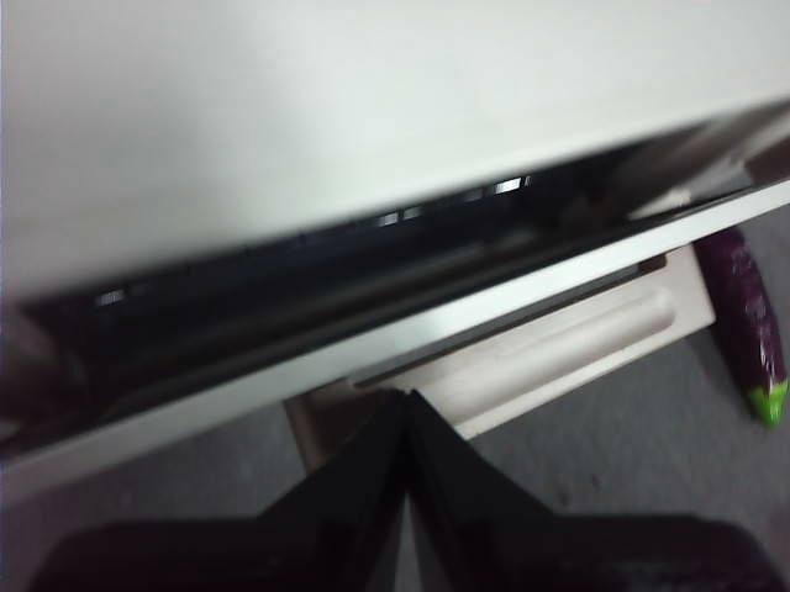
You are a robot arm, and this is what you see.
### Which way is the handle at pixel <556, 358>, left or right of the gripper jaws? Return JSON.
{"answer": "right"}

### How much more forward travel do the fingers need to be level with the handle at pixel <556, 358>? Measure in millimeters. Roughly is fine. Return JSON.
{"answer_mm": 45}

